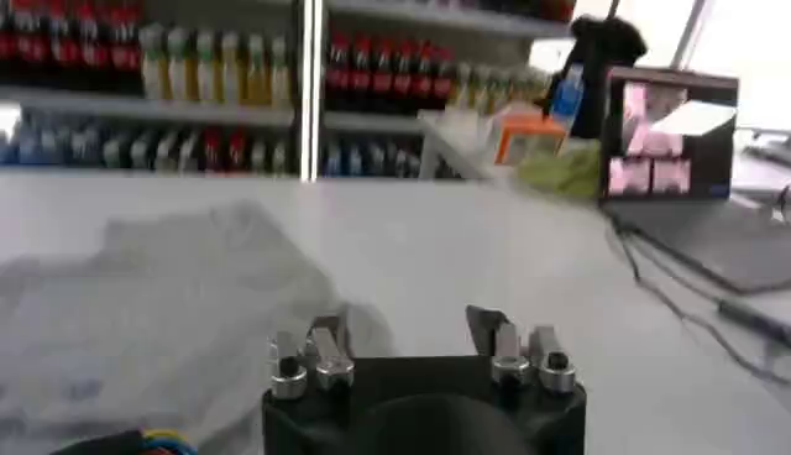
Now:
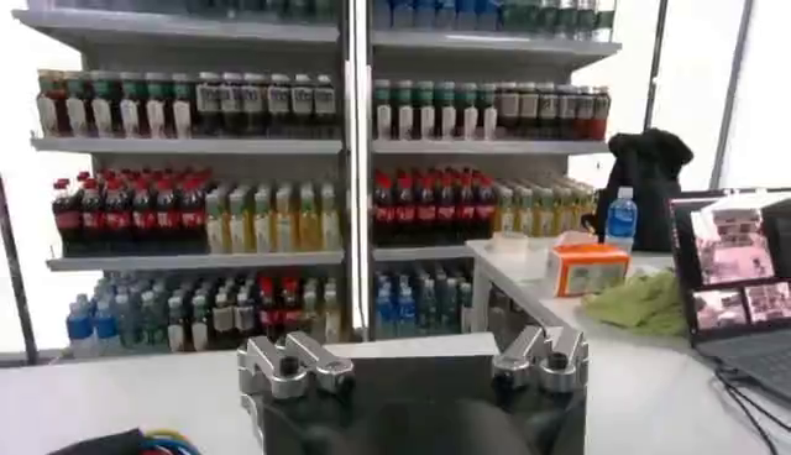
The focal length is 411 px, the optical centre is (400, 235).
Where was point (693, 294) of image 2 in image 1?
[611, 162]
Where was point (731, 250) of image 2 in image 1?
[651, 126]
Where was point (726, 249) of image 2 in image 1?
[647, 124]
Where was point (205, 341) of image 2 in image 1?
hidden
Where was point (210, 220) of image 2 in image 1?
[146, 62]
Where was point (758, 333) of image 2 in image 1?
[657, 200]
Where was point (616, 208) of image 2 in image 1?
[564, 87]
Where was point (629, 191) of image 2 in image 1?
[579, 69]
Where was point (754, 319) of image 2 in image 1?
[655, 189]
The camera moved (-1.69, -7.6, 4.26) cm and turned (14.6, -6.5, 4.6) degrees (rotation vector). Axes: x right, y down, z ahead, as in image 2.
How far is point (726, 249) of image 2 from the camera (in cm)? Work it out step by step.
Match in image 1: (647, 124)
Lens distortion: small
Without the rotation = (647, 124) rotated by (-14.6, 6.5, -4.6) degrees = (697, 205)
Shift in y = 205 − 249 = -44 px
Pixels from centre = 205 − 235 = -30 px
Depth = (focal length × move down − pixels from centre × move ahead) / shift = (411 × (-7.6) − (-30) × 4.26) / (-44) = (-3123.6 − (-127.8)) / (-44) = -2995.8 / (-44) = 68.1 cm
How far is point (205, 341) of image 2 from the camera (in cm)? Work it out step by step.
Match in image 1: hidden, so can't triangulate
Depth by eye ≈ 135.1 cm
